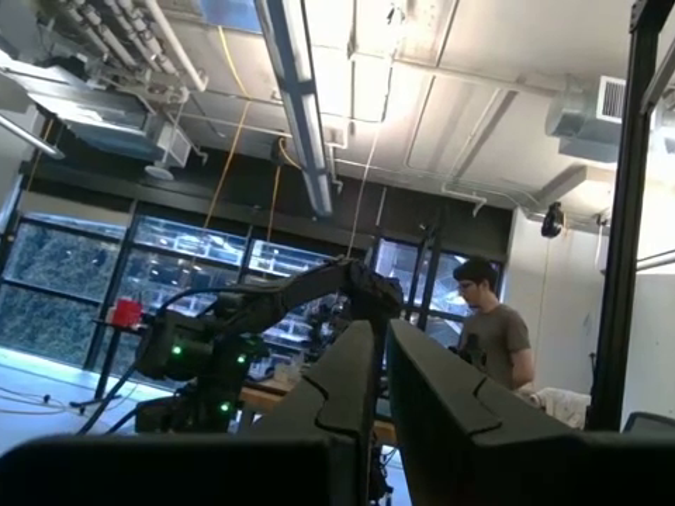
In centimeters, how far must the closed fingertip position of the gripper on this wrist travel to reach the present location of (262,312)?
47.8

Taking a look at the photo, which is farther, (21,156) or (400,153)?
(21,156)

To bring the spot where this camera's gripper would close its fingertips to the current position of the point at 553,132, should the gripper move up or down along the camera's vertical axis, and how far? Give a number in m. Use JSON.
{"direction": "up", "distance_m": 0.744}

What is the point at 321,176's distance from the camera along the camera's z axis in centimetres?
394.8

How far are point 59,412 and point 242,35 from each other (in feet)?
10.978

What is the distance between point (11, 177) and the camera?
14.793 ft

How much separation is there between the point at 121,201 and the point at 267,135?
182.7 cm

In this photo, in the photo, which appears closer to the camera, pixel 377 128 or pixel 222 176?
pixel 377 128

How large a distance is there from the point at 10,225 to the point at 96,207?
2.883 feet

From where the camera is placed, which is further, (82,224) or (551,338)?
(82,224)

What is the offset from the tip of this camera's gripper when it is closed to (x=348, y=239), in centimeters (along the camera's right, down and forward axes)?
(9.8, -15.7, 460.2)

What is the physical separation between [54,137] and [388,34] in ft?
13.397

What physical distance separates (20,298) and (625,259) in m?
5.521

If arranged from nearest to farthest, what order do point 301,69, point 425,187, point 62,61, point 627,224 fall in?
point 627,224 → point 301,69 → point 62,61 → point 425,187

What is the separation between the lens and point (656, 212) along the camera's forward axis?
11.880 ft

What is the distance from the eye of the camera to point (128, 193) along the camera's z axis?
488.4cm

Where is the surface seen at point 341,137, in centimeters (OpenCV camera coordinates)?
(3.1, -99.6, 393.1)

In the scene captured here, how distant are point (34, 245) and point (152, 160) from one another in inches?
63.15

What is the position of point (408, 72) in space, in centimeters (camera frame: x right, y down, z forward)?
(46.3, -117.8, 297.1)

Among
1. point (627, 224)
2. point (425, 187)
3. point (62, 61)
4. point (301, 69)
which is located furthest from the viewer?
point (425, 187)

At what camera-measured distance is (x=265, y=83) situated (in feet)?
11.536

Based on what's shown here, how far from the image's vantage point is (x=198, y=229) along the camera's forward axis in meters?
4.804

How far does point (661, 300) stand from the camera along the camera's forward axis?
144.36 inches

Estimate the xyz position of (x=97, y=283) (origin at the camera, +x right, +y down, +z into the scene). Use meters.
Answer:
(-2.485, 0.314, 4.731)

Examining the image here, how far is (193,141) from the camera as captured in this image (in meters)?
4.840

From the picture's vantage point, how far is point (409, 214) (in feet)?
15.450

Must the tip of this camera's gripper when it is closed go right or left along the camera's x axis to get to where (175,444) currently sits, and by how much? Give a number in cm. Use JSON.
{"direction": "left", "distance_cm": 2.4}
